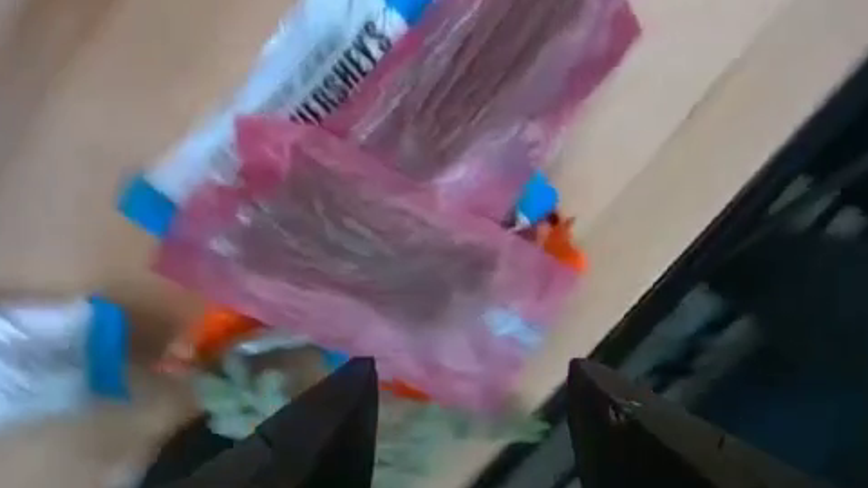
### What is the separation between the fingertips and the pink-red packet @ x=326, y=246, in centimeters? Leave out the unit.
6.1

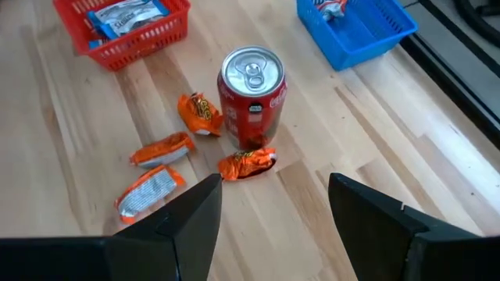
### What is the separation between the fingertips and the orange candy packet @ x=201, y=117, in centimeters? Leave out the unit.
22.0

